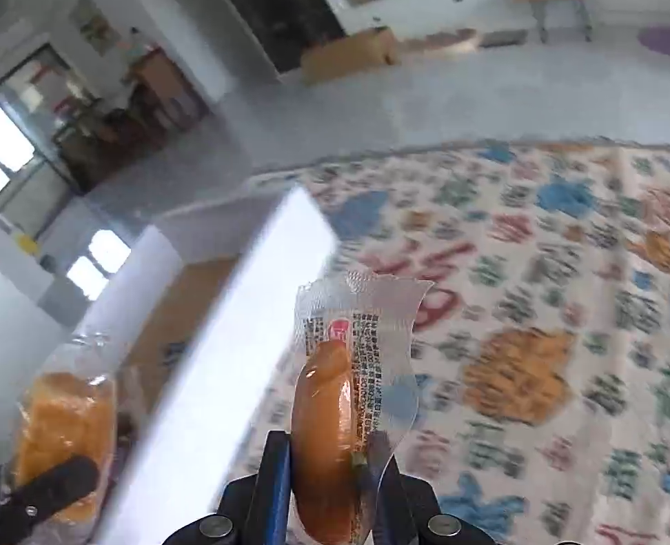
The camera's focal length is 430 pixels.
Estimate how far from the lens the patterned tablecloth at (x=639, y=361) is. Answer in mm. 266 mm
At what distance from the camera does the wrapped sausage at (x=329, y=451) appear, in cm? 10.0 cm
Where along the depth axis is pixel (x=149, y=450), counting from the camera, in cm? 31.0 cm
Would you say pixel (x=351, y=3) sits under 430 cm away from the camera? yes
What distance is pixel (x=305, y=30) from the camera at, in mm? 3000 mm
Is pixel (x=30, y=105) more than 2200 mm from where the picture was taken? yes
